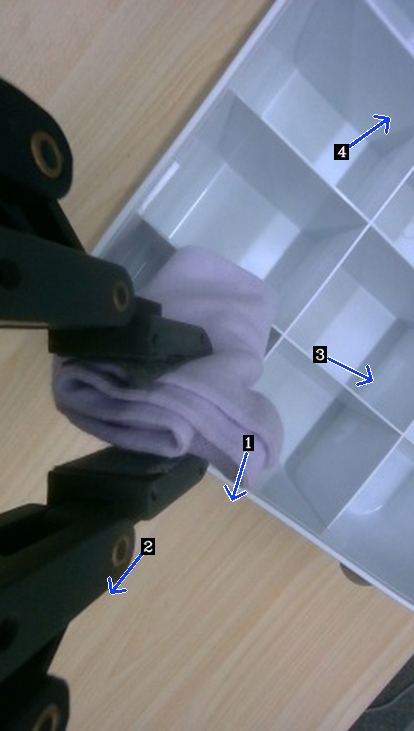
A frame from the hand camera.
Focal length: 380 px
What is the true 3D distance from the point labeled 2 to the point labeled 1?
9.8 cm
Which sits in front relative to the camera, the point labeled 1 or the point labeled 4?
the point labeled 4
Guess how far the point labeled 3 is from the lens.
23.0 cm
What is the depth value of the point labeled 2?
23.8 cm
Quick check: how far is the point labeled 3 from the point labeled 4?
14.1 cm
